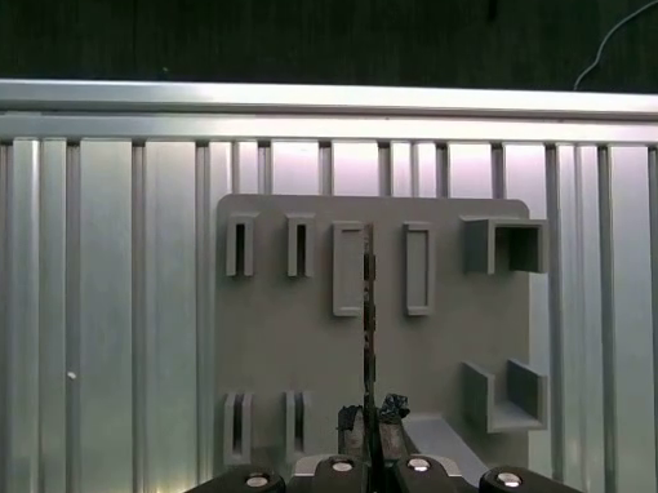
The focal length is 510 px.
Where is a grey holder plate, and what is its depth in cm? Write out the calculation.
Pixel: (454, 260)
Edges: (215, 332), (528, 335)
Apparent span = √((528 - 215)² + (335 - 332)²) = 313 px
Physical span ≈ 20.5 cm
Distance from the camera = focal length × physical span / apparent span = 510 × 20.5 / 313 = 33.4 cm
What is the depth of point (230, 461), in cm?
29.3
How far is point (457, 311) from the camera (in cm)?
33.6
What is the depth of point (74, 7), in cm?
109.6
